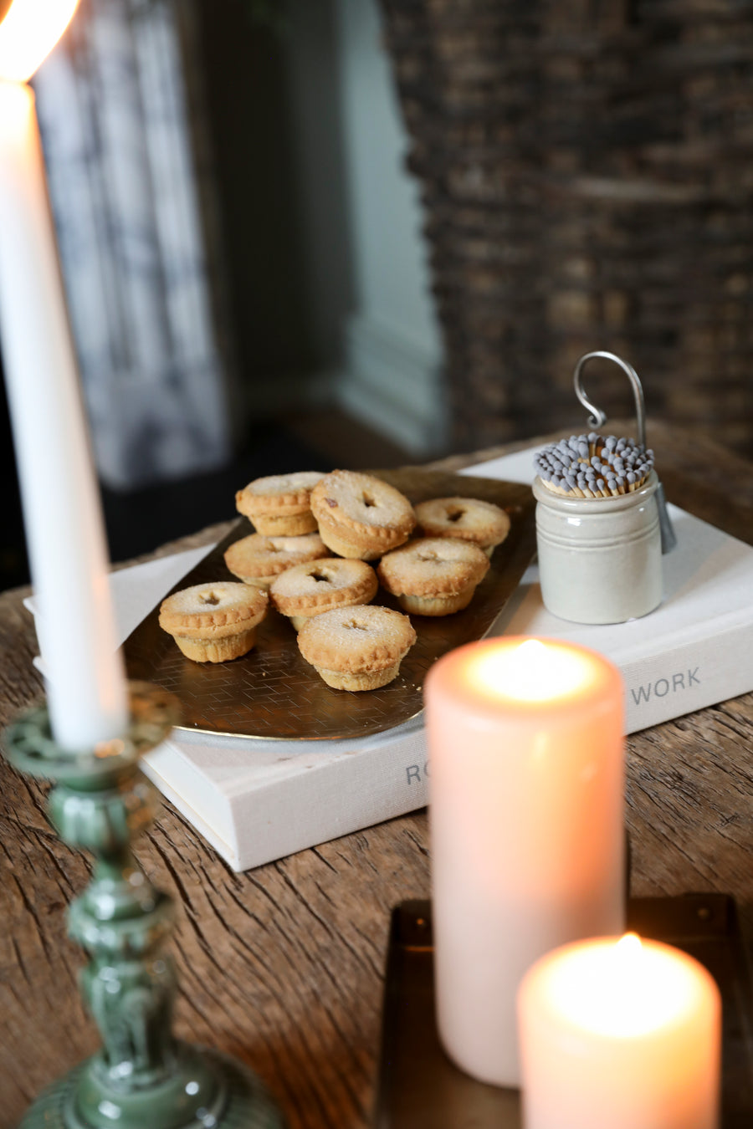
The physical width of the ceramic match jar near [600, 554] comes out to seven centimetres.
The true length of the golden brown pastry near [357, 646], not its pixel size, is six centimetres.
The physical length of the white pillar candle near [517, 828] comes to roughly seventeen centimetres.
The longest side of the metal hook handle on jar near [640, 428] is approximately eleven centimetres.
Edge to edge, the white pillar candle near [517, 828] spans seven centimetres.
